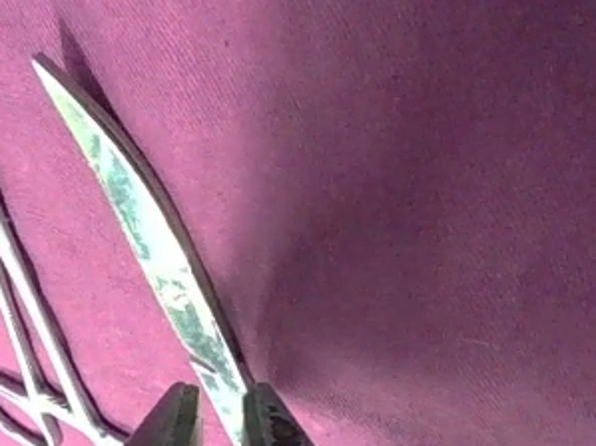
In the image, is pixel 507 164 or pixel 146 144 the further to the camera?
pixel 146 144

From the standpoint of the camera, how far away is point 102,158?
12.5cm

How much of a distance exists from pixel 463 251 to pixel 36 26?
63 mm

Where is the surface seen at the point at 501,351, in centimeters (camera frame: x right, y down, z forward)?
(2.7, 1.7, 11.7)

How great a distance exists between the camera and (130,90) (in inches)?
4.51

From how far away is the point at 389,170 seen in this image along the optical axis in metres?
0.104

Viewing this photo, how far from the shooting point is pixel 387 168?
10.3cm

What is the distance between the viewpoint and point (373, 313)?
0.123 metres

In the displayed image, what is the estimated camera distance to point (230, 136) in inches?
4.41

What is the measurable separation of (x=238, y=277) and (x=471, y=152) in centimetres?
4.9

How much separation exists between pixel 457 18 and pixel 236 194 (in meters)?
0.044

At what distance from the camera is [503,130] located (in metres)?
0.093

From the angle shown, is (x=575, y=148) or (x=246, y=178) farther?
(x=246, y=178)

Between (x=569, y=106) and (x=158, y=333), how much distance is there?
0.306ft

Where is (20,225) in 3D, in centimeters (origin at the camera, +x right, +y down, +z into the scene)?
(-5.1, 0.1, 15.4)

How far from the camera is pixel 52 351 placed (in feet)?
0.589

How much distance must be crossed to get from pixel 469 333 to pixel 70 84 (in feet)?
0.210

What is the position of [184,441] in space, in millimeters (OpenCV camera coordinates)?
(-16, 31, 118)

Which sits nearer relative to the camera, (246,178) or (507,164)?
(507,164)

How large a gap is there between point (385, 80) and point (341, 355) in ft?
0.177

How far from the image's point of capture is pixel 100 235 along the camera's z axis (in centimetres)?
14.3
